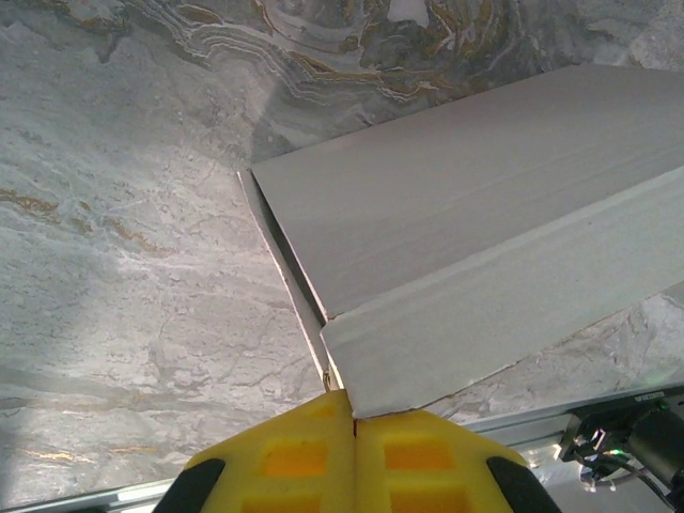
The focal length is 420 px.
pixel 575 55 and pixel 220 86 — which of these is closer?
pixel 220 86

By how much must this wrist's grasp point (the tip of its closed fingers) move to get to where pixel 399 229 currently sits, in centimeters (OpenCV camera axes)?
(1.3, -4.3, 2.2)

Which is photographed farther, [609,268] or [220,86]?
[220,86]

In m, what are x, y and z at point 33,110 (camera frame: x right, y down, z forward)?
(-0.125, -0.059, 0.166)

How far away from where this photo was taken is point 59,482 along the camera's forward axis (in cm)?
25.0

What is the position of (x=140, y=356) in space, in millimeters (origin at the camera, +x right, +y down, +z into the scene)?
(-114, 55, 230)

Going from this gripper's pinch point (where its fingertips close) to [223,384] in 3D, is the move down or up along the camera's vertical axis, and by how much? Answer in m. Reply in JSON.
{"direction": "down", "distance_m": 0.043}

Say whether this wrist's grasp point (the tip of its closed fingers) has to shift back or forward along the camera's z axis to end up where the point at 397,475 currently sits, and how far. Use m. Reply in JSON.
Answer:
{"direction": "back", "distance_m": 0.033}

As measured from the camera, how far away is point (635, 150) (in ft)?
0.405

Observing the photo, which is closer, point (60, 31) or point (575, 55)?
point (60, 31)

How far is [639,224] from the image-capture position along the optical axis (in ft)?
0.341

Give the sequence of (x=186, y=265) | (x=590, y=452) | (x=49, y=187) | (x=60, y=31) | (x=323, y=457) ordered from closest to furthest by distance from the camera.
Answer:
(x=323, y=457), (x=60, y=31), (x=49, y=187), (x=186, y=265), (x=590, y=452)

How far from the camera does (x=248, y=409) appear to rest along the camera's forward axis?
27.3 cm

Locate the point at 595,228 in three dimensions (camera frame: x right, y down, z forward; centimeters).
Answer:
(6.1, -0.7, 10.2)

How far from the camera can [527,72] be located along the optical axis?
22.9cm

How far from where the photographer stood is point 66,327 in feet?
0.686

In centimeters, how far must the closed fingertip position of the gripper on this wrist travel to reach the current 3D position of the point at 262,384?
18.8

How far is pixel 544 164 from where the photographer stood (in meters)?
0.128

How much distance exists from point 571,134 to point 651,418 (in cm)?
42.7

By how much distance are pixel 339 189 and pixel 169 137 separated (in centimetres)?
9.0

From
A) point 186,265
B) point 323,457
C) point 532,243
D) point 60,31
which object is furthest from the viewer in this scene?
point 186,265

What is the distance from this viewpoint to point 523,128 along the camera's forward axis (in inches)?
6.30

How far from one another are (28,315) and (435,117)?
21.9 cm

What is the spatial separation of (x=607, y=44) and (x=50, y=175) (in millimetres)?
296

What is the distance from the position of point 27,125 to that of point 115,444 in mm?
186

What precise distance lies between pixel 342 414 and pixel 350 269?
3.7 cm

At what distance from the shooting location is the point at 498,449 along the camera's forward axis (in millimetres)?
65
